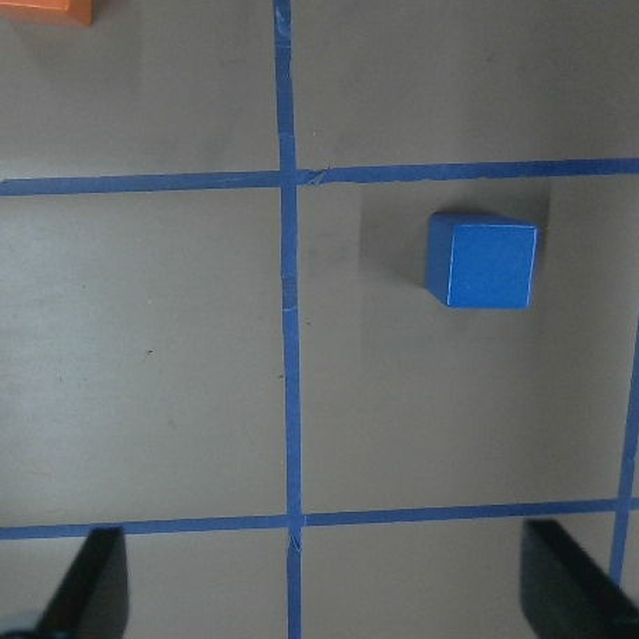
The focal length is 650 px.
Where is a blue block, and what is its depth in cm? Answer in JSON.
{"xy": [481, 255], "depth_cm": 36.8}
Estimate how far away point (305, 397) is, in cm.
43.9
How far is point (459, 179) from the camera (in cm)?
40.7
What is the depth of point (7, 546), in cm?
45.7
